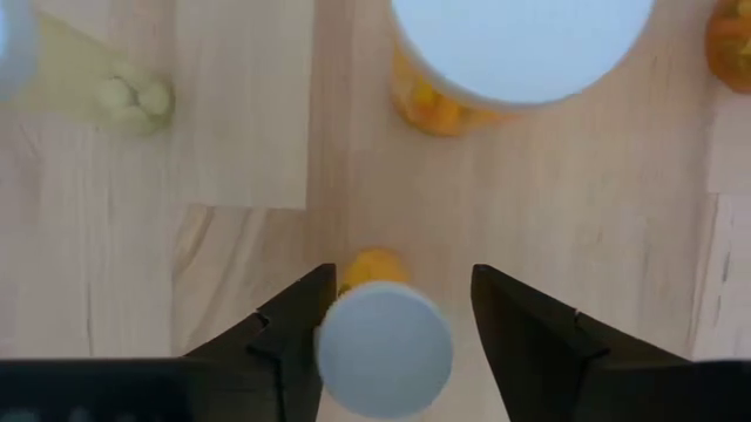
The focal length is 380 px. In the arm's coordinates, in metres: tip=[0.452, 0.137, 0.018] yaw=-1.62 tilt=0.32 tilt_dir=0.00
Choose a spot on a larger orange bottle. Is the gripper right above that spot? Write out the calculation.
Larger orange bottle: pixel (515, 47)
Going straight down, the gripper lands at: (412, 278)
Offset right in the image ≈ 0.015 m
Offset up in the image ≈ 0.049 m
Image right, in the arm's axes = (cos(yaw), sin(yaw)) = (cos(-1.62), sin(-1.62)) = (-0.049, -0.999)
Image up, in the arm's axes = (-sin(yaw), cos(yaw)) = (0.999, -0.049)
Move = offset right × image right + offset up × image up = 0.015 × (-0.049, -0.999) + 0.049 × (0.999, -0.049) = (0.048, -0.017) m
Target = tip + move = (0.452, 0.137) + (0.048, -0.017) = (0.500, 0.120) m
Length of the move = √(0.048² + (-0.017)²) = 0.051 m
Lined up (within 0.02 m)? 0.051 ≥ 0.02, so no
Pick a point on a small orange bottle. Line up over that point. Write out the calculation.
Small orange bottle: pixel (384, 349)
Going straight down, the gripper lands at: (412, 278)
Offset right in the image ≈ -0.008 m
Offset up in the image ≈ -0.006 m
Image right, in the arm's axes = (cos(yaw), sin(yaw)) = (cos(-1.62), sin(-1.62)) = (-0.049, -0.999)
Image up, in the arm's axes = (-sin(yaw), cos(yaw)) = (0.999, -0.049)
Move = offset right × image right + offset up × image up = -0.008 × (-0.049, -0.999) + (-0.006) × (0.999, -0.049) = (-0.006, 0.008) m
Target = tip + move = (0.452, 0.137) + (-0.006, 0.008) = (0.446, 0.145) m
Length of the move = √((-0.006)² + 0.008²) = 0.010 m
Lined up before the move (within 0.02 m)? 0.010 < 0.02, so yes
